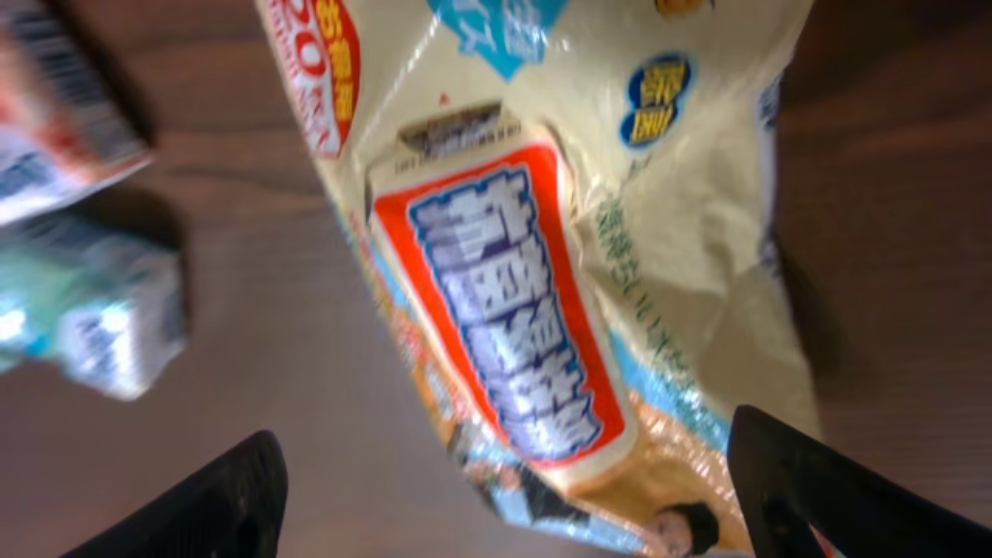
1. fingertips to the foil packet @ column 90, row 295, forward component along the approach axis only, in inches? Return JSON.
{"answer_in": 2.6}
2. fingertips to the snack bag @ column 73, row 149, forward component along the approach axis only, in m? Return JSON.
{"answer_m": 0.064}
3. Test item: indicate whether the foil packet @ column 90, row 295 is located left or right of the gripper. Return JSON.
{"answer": "left"}
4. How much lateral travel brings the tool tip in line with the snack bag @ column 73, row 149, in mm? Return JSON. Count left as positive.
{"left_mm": 113}
